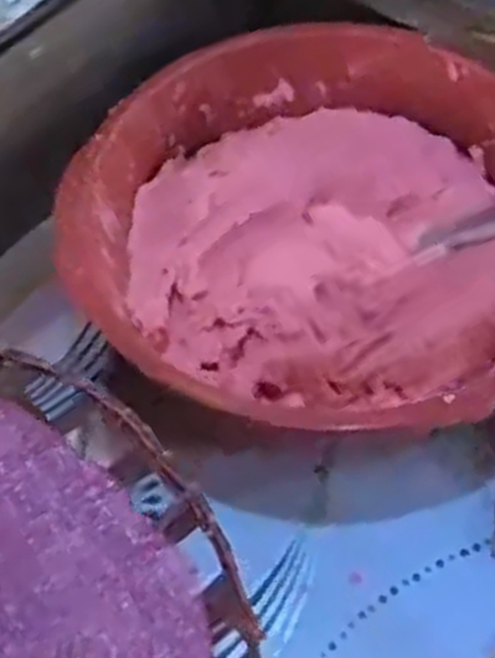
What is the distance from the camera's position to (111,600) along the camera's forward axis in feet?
1.58

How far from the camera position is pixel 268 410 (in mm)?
636

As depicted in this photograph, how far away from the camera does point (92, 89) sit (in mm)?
882

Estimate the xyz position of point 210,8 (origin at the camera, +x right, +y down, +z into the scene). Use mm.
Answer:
(-33, -288, 865)

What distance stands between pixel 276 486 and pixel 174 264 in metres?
0.19

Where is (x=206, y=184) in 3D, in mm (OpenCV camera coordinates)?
(-33, -118, 796)

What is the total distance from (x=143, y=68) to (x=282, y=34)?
0.469 ft

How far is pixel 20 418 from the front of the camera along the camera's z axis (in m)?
0.53

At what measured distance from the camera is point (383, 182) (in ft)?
2.59

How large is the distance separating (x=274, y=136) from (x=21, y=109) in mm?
233

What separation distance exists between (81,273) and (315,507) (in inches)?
9.18

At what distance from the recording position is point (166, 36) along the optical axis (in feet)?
2.87

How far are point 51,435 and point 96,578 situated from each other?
0.08m

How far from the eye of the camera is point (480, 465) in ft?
2.39

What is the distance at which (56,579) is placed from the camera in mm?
489

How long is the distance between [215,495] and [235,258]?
18.2 cm

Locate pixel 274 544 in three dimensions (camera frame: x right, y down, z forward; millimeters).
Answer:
(18, 146, 702)

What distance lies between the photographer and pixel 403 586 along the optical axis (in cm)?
69.7
